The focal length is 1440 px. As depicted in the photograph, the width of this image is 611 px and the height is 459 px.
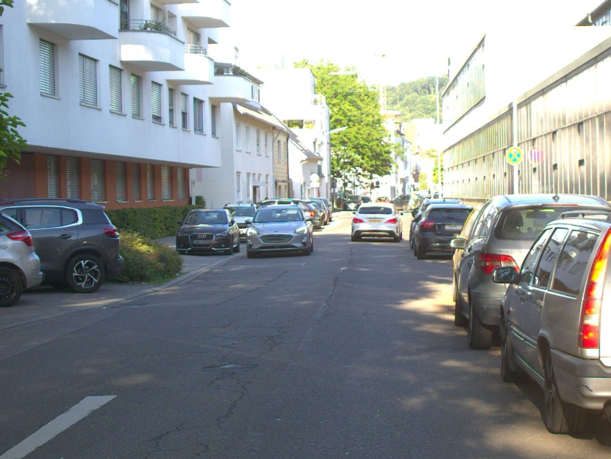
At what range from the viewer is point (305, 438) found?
8903mm

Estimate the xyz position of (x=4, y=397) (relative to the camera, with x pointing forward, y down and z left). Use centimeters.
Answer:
(1139, 132, 238)

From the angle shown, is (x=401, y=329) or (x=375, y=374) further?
(x=401, y=329)

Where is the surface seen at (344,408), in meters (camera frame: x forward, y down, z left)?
(10.26, 1.27, -0.28)

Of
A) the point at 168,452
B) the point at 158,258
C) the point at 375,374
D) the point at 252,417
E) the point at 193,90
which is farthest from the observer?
the point at 193,90

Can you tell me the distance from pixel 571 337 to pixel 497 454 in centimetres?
85

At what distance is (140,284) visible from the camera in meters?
27.4

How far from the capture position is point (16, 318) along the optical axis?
19861 millimetres

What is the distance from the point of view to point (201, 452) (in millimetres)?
8482

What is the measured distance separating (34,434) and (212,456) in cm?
163

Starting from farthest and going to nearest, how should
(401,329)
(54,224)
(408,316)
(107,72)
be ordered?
(107,72) > (54,224) > (408,316) > (401,329)

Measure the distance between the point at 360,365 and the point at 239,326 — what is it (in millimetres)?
4439

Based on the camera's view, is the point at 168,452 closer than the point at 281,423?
Yes

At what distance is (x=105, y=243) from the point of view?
25953mm

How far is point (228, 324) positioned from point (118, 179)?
1422 inches

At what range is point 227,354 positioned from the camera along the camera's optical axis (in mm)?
14239

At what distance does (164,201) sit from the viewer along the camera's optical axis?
6108 centimetres

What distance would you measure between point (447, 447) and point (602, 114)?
25.4m

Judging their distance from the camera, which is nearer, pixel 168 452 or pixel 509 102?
pixel 168 452

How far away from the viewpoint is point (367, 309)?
19.6m

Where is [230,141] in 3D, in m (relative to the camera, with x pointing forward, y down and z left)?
(69.88, -4.26, 3.62)

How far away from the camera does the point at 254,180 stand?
78.5 metres

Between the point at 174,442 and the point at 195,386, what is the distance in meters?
2.64
